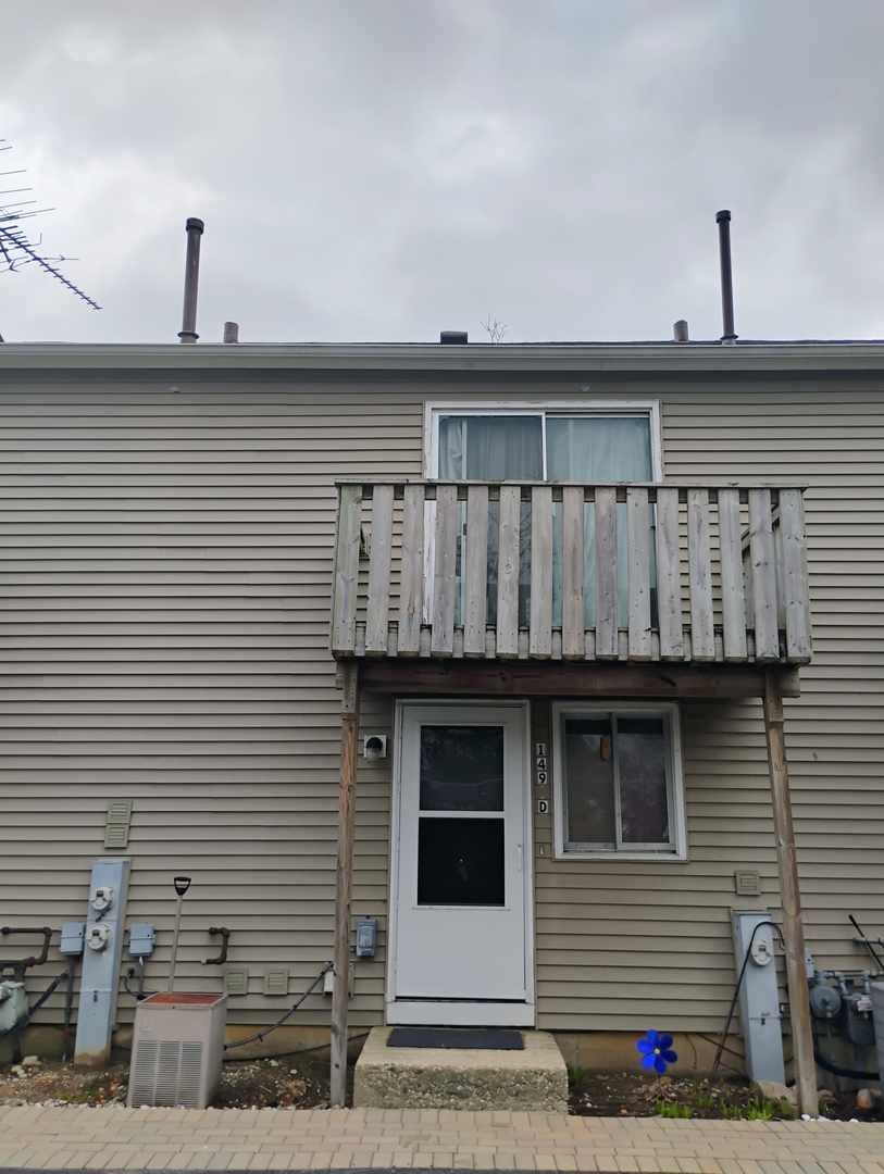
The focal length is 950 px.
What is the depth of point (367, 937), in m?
6.607
